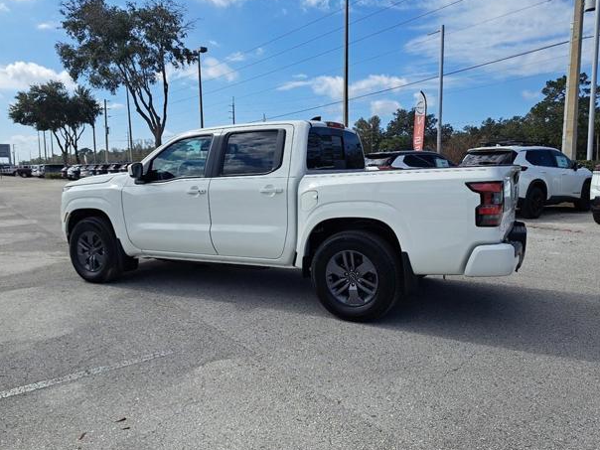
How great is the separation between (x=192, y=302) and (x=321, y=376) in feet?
7.54

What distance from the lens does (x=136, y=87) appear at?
30958mm

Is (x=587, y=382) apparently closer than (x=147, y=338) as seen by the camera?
Yes

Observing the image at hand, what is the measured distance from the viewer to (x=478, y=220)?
3.89 m

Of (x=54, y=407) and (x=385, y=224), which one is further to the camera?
(x=385, y=224)

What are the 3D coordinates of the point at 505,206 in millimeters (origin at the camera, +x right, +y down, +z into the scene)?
(1719, -158, 4054)

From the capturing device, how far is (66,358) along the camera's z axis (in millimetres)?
3843

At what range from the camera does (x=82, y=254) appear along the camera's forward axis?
631cm

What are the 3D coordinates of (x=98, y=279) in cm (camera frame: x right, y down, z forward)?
(-255, 69, 614)

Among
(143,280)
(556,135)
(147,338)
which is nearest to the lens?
(147,338)

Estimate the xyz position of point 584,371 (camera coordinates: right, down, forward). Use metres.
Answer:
(2.03, 1.04, 3.45)

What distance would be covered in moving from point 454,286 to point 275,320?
2359mm

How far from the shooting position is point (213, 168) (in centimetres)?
524

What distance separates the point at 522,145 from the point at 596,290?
25.0ft

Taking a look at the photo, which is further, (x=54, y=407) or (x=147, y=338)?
(x=147, y=338)

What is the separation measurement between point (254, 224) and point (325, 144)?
1180mm

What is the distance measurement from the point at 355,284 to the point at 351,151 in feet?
6.35

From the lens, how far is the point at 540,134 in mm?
54436

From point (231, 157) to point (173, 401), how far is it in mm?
2782

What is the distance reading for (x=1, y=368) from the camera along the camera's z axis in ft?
12.1

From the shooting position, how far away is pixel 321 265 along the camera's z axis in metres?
4.55

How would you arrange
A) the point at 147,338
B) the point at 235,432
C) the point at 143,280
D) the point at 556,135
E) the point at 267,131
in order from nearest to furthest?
1. the point at 235,432
2. the point at 147,338
3. the point at 267,131
4. the point at 143,280
5. the point at 556,135

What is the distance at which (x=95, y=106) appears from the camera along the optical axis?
192 feet
